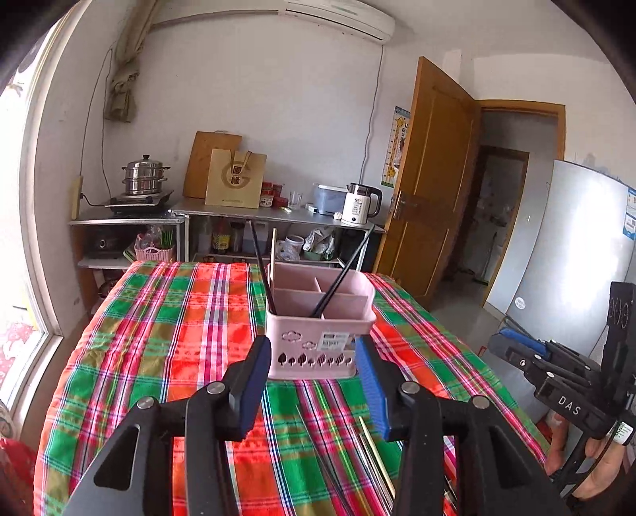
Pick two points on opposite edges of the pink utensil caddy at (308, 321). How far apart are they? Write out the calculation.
Physical size ~ 13.9 cm
Opposite edges: (266, 320), (372, 325)
Size in pixels = sqrt((372 - 266)**2 + (325 - 320)**2) = 106 px
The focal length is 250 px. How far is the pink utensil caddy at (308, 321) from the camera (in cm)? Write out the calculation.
Depth = focal length * physical size / size in pixels = 250 * 13.9 / 106 = 32.8 cm
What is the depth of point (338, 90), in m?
1.340
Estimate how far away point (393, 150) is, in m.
1.662
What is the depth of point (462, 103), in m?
1.200
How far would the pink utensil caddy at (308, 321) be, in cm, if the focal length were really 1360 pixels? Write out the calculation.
Depth = focal length * physical size / size in pixels = 1360 * 13.9 / 106 = 178.3 cm
